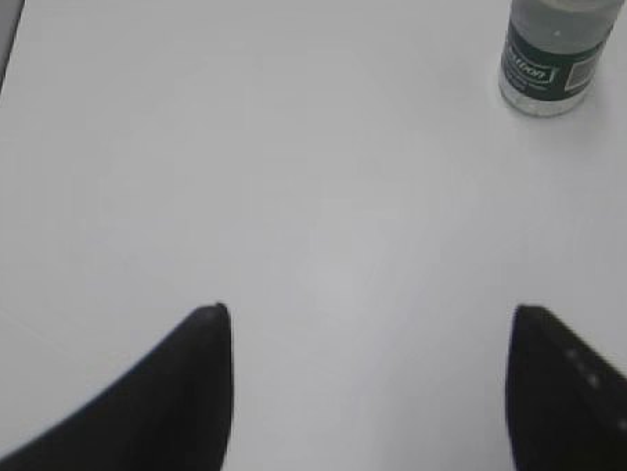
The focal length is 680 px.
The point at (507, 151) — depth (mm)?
Roughly 437mm from the viewpoint.

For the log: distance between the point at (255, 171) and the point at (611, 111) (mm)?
~239mm

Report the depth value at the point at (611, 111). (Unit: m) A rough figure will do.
Depth: 0.44m.

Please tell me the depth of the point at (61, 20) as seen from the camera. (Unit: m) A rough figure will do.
Close to 0.52m.

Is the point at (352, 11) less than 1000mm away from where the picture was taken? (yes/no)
Yes.

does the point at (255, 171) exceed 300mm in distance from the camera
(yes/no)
Yes.

